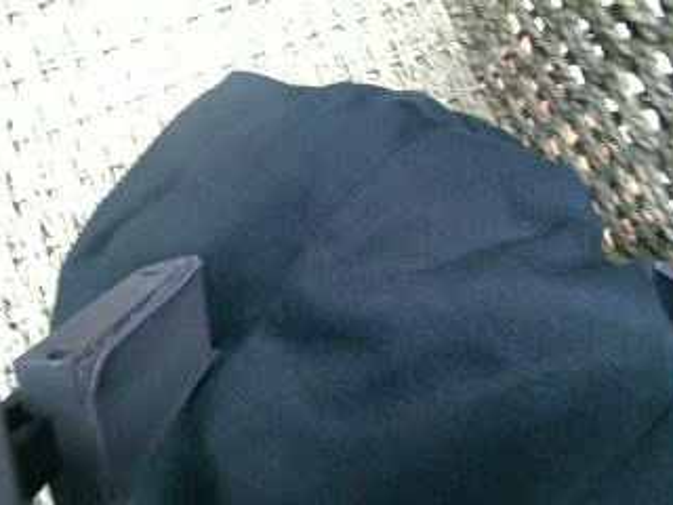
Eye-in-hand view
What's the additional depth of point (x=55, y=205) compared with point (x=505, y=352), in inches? 4.2
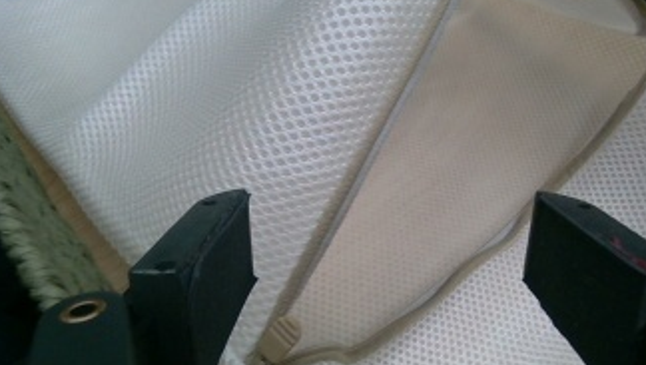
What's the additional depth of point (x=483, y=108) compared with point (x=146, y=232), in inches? 4.5
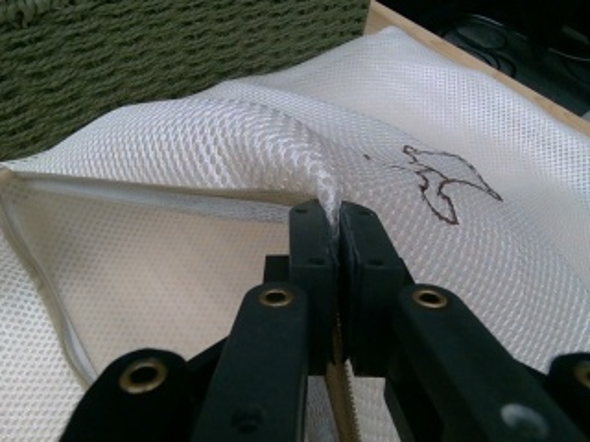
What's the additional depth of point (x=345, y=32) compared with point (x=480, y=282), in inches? 8.2
